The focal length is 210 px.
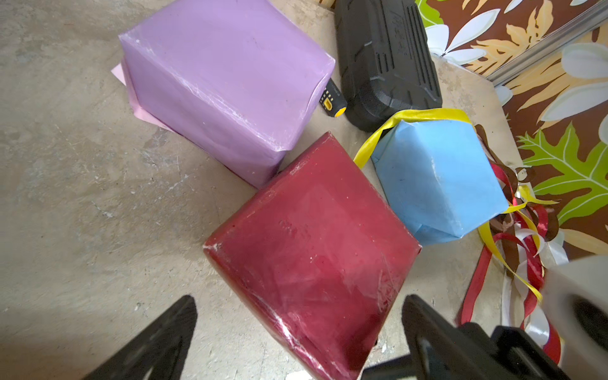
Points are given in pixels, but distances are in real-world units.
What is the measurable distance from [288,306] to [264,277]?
0.024 metres

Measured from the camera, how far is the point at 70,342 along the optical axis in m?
0.146

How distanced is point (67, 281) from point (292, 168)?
180 millimetres

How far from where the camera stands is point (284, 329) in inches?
5.29

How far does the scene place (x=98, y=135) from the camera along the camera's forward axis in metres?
0.185

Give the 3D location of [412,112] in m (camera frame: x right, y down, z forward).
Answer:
(0.139, -0.089, 0.267)

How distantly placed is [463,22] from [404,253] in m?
0.549

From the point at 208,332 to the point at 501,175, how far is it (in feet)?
1.785

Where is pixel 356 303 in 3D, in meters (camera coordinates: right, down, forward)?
(0.040, 0.079, 0.157)

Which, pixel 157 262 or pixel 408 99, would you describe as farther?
pixel 408 99

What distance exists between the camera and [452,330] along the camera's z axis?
7.2cm

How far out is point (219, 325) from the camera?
0.602 ft

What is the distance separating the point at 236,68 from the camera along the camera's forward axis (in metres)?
0.166

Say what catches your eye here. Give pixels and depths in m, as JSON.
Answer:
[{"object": "yellow ribbon", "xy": [427, 114], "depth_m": 0.271}, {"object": "light blue box", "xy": [434, 177], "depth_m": 0.233}, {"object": "dark red box", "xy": [313, 246], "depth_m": 0.156}]

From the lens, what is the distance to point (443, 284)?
0.998 feet

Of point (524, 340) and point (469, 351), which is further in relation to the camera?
point (524, 340)

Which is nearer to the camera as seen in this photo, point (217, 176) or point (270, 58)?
point (270, 58)

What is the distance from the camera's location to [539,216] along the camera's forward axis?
414 mm
